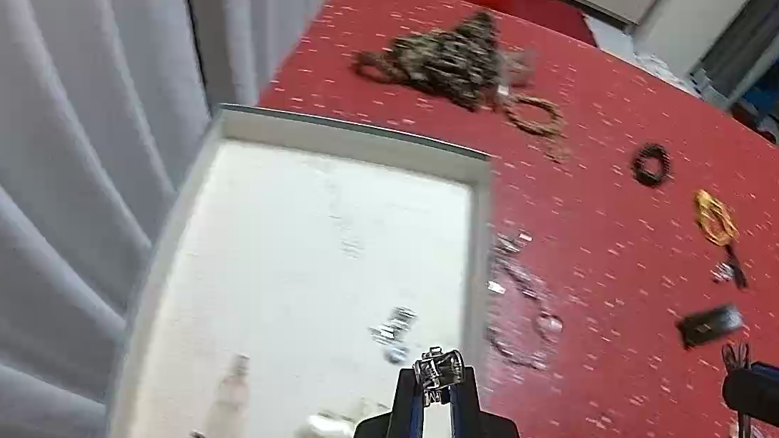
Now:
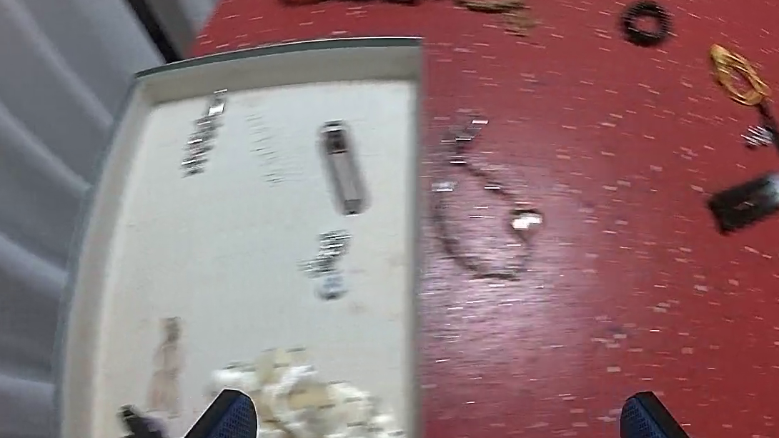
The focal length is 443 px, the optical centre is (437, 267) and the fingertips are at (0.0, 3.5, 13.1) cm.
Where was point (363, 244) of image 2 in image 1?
[425, 322]
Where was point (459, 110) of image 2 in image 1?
[505, 220]
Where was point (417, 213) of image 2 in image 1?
[475, 306]
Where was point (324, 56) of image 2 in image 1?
[408, 148]
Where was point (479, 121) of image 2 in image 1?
[524, 236]
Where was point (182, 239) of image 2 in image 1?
[251, 282]
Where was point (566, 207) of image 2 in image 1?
[577, 316]
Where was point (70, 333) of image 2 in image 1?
[131, 347]
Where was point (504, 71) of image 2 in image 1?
[540, 192]
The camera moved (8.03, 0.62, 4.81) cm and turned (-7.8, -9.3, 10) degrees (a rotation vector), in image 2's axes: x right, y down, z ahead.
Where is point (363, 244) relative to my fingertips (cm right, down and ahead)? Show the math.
Same point in image 1: (425, 322)
Lens distortion: small
Without the rotation = (425, 322) rotated by (7.8, 9.3, -10) degrees = (501, 257)
Parallax in x = 501 − 363 = 138 px
Pixels from centre = 501 − 437 = 64 px
Depth = (focal length × move right − pixels from centre × move ahead) ÷ parallax = (443 × 8.03 − 64 × 4.81) ÷ 138 = (3557.29 − 307.84) ÷ 138 = 3249.45 ÷ 138 = 23.5 cm
Right of the camera = (x − centre x) × depth ÷ focal length = (363 − 437) × 23.5 ÷ 443 = -3.9 cm
Down from the camera = (y − centre y) × depth ÷ focal length = (244 − 267) × 23.5 ÷ 443 = -1.2 cm
From the fingertips = (right, down, depth) − fingertips = (-3.9, -1.2, 23.5) − (0.0, 3.5, 13.1) = (-3.9, -4.7, 10.4) cm
Would closing now pinch that exact spot? no
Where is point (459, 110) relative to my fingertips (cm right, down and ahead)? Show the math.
Same point in image 1: (505, 220)
Lens distortion: small
Without the rotation = (505, 220) rotated by (7.8, 9.3, -10) degrees = (568, 136)
Parallax in x = 568 − 459 = 109 px
Pixels from centre = 568 − 437 = 131 px
Depth = (focal length × move right − pixels from centre × move ahead) ÷ parallax = (443 × 8.03 − 131 × 4.81) ÷ 109 = (3557.29 − 630.11) ÷ 109 = 2927.18 ÷ 109 = 26.9 cm
Right of the camera ≈ 1.4 cm
Down from the camera ≈ -10.0 cm
From the fingertips = (right, down, depth) − fingertips = (1.4, -10.0, 26.9) − (0.0, 3.5, 13.1) = (1.4, -13.5, 13.8) cm
Would closing now pinch that exact spot? no
